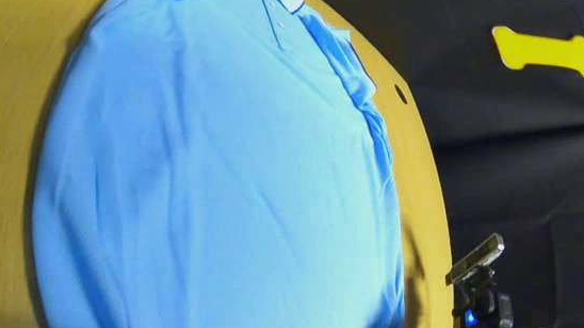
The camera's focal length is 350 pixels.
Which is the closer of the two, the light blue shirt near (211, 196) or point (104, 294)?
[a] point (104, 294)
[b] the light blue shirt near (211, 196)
a

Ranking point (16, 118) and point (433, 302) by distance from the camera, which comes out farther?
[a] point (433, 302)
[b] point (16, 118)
a

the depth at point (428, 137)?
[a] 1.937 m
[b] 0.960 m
b

